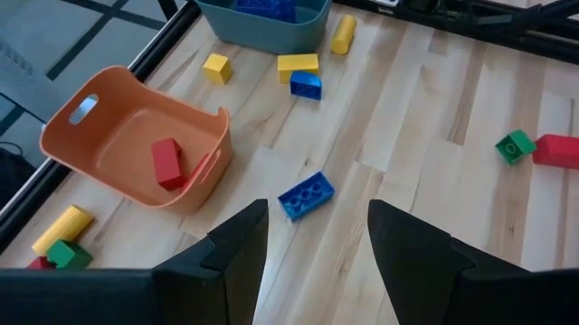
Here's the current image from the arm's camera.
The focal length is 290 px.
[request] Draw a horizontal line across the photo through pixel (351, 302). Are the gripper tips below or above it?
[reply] The gripper tips appear above pixel (351, 302) in the photo.
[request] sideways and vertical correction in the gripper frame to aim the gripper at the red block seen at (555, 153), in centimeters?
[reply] The alignment correction needed for the red block seen at (555, 153) in the end effector's frame is 32.1 centimeters to the right and 5.6 centimeters down.
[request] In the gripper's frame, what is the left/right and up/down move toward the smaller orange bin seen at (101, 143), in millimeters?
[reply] The sideways and vertical offset from the gripper's axis to the smaller orange bin seen at (101, 143) is 283 millimeters to the left and 57 millimeters down.
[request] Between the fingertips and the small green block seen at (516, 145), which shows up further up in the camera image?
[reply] The small green block seen at (516, 145) is further up in the camera image.
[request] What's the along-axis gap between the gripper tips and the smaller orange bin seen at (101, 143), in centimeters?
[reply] The smaller orange bin seen at (101, 143): 30.2 centimeters.
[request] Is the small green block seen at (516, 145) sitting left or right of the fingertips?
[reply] Right, that's it.
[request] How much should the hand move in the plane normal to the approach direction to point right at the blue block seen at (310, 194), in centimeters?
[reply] Aligning the claw with the blue block seen at (310, 194) in the gripper's frame takes 1.2 centimeters to the right and 10.2 centimeters down.
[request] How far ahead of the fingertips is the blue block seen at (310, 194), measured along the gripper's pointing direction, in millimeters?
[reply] The blue block seen at (310, 194) is 231 millimeters ahead.
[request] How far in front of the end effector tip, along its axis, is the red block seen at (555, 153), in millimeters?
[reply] 252 millimeters ahead.
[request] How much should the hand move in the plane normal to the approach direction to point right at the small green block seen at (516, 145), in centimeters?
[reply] The sideways and vertical offset from the gripper's axis to the small green block seen at (516, 145) is 27.8 centimeters to the right and 4.9 centimeters down.
